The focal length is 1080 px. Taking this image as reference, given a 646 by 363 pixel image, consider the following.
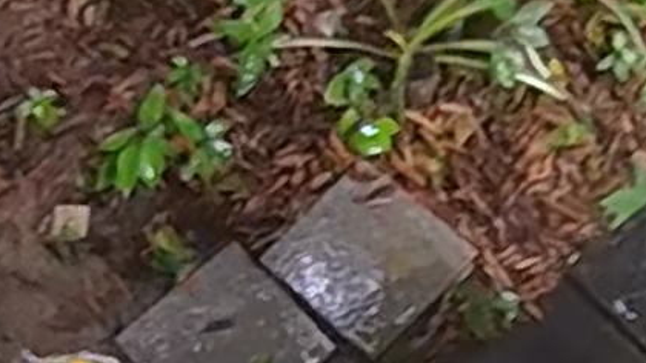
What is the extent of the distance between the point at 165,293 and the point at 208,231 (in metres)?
0.096

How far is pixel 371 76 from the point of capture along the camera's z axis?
1349mm

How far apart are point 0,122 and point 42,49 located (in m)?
0.118

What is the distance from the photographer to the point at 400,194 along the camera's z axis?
54.09 inches

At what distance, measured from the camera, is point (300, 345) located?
1.303 meters

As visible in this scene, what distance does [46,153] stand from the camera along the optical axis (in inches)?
56.04

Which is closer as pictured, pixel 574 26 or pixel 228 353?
pixel 228 353

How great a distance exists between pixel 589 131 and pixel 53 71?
0.721 m

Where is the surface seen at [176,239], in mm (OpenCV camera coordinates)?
(-187, 74, 1371)

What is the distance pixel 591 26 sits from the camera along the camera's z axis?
1.453 metres

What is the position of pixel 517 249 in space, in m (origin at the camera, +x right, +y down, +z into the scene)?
(0.244, 0.087, 1.357)

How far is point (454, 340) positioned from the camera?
1.304 metres

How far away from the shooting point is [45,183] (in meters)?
1.407

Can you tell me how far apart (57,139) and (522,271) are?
626 millimetres

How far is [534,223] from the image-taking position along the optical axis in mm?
1379

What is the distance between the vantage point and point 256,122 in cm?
141.9

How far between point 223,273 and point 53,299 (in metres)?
0.219

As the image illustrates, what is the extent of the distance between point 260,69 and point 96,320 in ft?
1.220

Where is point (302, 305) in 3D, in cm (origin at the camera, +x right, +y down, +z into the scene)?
(-2.6, 15.3, 133.0)
